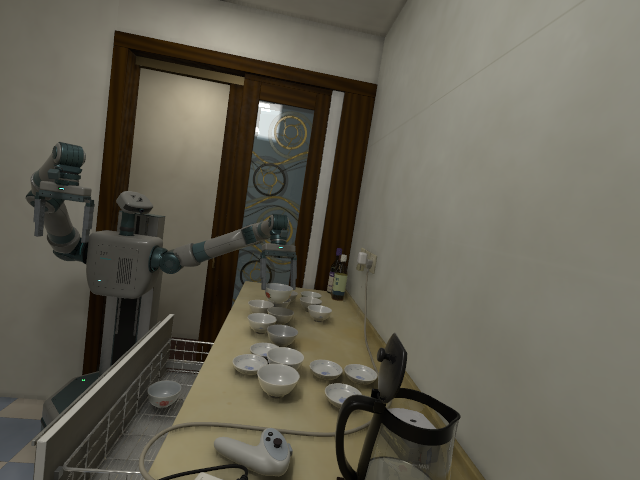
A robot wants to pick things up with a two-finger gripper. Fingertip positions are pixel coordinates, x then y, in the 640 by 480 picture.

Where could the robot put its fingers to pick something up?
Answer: [[261, 396], [296, 393]]

